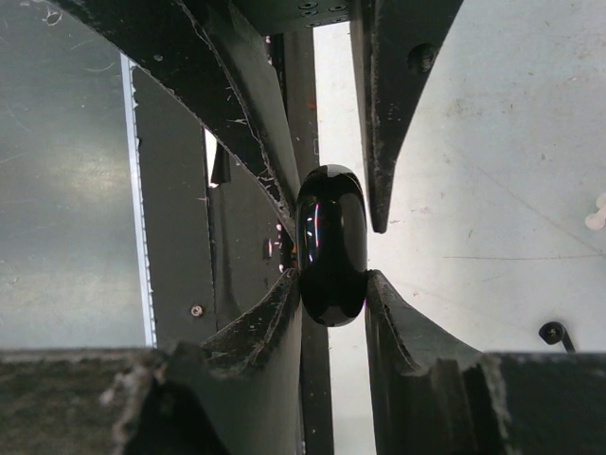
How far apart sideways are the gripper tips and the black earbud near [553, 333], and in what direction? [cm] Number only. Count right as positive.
16

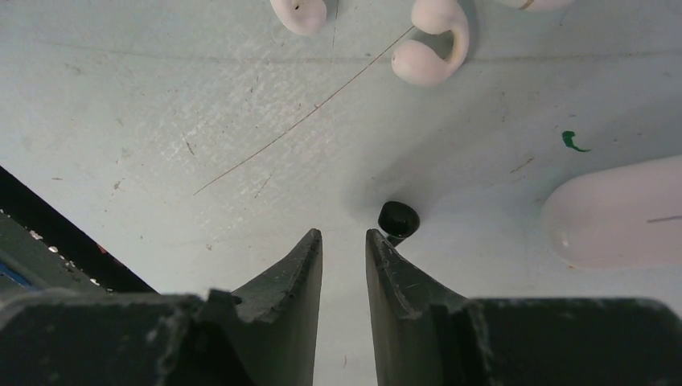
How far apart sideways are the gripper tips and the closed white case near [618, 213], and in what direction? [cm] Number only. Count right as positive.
9

